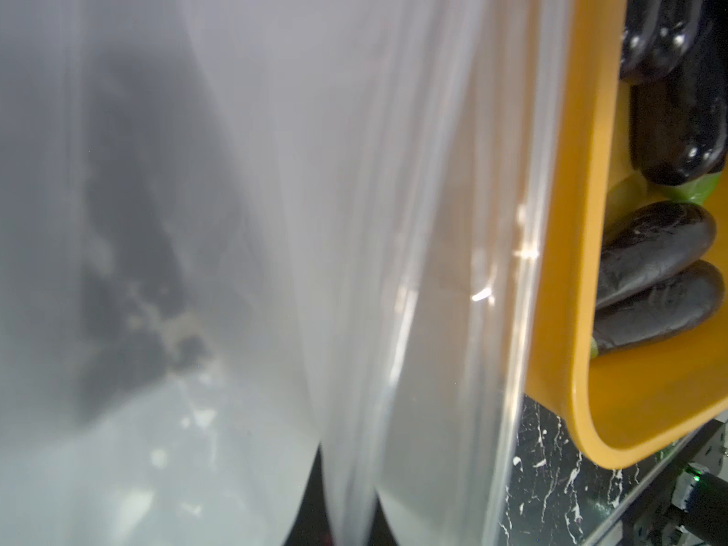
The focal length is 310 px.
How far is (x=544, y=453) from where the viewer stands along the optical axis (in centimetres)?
24.4

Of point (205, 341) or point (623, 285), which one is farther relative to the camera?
point (623, 285)

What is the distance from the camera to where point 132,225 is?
3.88 inches

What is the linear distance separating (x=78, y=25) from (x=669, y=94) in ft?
0.93

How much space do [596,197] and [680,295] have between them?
178 millimetres

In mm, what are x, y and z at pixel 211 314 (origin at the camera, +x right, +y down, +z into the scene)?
(-60, 15, 115)

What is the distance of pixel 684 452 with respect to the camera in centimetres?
37.3

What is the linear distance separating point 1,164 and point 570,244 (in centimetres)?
17.2

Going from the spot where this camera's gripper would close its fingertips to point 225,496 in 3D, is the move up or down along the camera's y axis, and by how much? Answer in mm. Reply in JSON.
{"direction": "down", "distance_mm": 42}

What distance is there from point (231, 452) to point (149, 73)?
0.14 metres

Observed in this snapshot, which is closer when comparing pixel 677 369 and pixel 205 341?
pixel 205 341

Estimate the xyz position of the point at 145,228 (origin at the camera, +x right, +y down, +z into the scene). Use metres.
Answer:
(-0.076, -0.015, 0.100)

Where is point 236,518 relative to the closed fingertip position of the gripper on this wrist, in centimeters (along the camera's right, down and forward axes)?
(-5.0, 5.4, 3.8)

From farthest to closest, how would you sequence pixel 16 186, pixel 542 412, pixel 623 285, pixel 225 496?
pixel 542 412
pixel 623 285
pixel 225 496
pixel 16 186

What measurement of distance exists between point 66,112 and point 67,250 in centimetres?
4.0

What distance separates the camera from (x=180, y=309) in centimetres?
11.0

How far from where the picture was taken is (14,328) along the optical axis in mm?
88

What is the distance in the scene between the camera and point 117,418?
105mm

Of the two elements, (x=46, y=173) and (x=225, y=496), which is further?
(x=225, y=496)

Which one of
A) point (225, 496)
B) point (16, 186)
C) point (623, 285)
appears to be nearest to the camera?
point (16, 186)

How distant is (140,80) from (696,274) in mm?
318

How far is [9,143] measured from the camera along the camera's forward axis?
8.1 centimetres

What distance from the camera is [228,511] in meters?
0.13

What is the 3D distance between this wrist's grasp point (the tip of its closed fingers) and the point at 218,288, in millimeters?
68

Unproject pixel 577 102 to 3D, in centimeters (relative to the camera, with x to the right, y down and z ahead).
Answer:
(5.9, -4.5, 9.0)

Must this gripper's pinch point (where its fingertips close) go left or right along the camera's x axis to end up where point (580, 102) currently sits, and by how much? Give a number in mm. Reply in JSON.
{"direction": "right", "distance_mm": 67}

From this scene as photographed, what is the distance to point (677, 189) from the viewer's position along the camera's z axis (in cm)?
22.8
